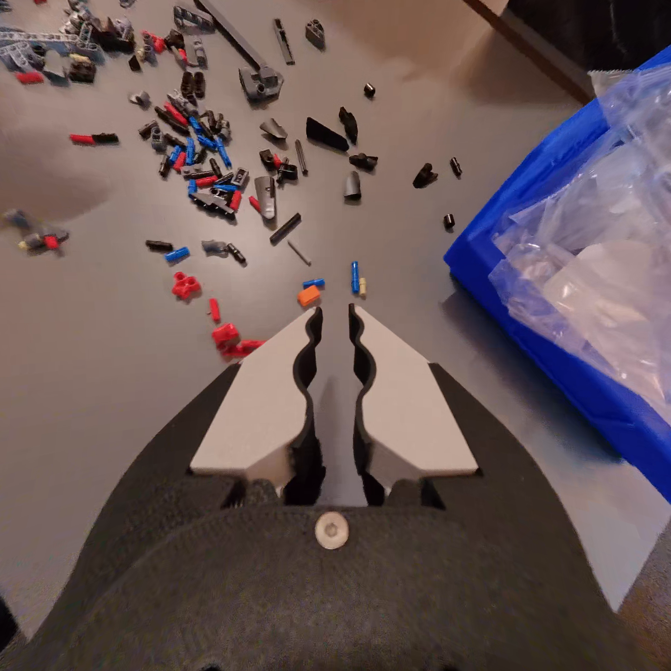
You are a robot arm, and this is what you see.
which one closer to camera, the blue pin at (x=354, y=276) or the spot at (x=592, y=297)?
spot at (x=592, y=297)
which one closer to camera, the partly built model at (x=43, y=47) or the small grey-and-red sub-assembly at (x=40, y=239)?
small grey-and-red sub-assembly
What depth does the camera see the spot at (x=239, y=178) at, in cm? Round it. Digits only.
22
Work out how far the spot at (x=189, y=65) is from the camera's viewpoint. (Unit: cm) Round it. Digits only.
24
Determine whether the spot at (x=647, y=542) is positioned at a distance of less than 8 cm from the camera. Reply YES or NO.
NO.
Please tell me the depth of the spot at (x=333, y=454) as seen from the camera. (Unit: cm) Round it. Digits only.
18
